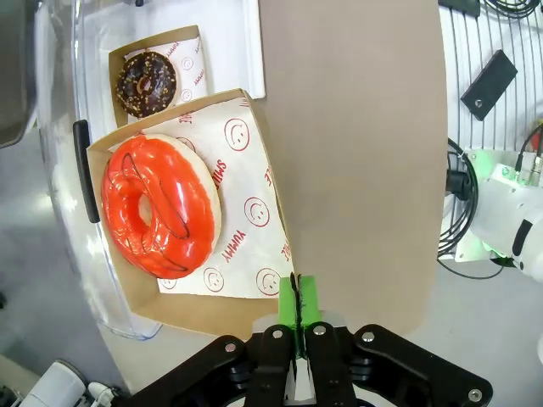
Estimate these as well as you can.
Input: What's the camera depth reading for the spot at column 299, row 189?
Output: 42.2 cm
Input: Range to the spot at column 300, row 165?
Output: 41.1 cm
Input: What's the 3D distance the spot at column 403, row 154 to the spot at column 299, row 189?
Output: 15.2 cm
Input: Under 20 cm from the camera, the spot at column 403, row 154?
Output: no
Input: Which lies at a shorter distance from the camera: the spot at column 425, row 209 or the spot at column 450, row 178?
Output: the spot at column 425, row 209
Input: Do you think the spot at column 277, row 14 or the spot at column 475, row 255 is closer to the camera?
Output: the spot at column 277, row 14
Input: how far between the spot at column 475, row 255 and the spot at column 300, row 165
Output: 44.7 cm
